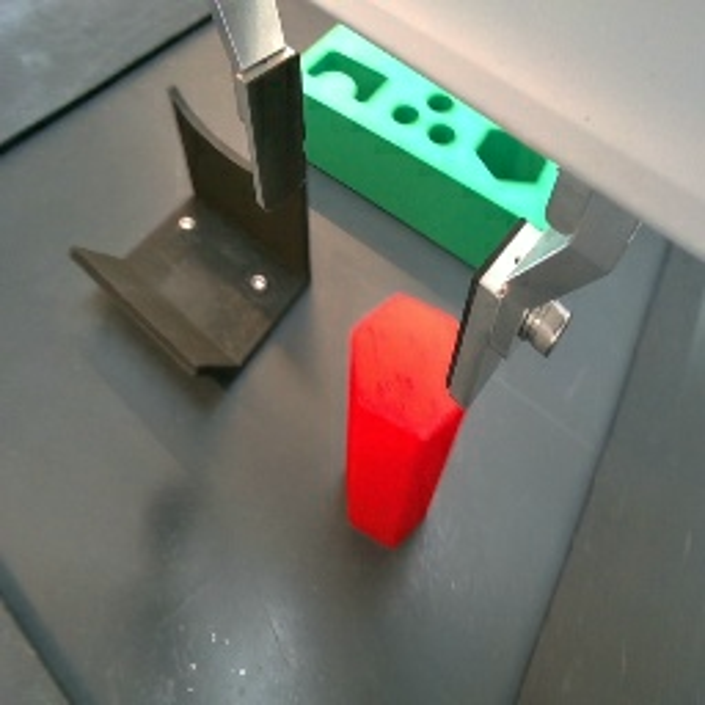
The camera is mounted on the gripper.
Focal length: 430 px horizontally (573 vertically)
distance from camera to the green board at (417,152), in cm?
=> Roughly 31.0 cm from the viewpoint.
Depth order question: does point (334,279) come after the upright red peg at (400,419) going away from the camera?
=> Yes.
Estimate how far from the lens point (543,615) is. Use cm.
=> About 22.3 cm from the camera.
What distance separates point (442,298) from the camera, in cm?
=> 31.6 cm or so.
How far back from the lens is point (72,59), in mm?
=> 409 mm or so.
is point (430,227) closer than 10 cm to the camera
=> No.
